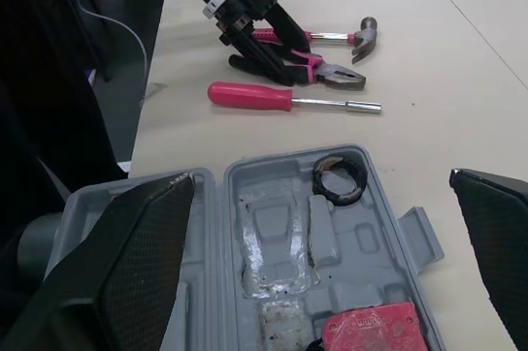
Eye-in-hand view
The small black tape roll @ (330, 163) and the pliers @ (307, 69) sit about 13 cm from each other.
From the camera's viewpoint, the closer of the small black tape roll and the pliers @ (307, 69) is the small black tape roll.
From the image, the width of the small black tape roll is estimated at 4 cm.
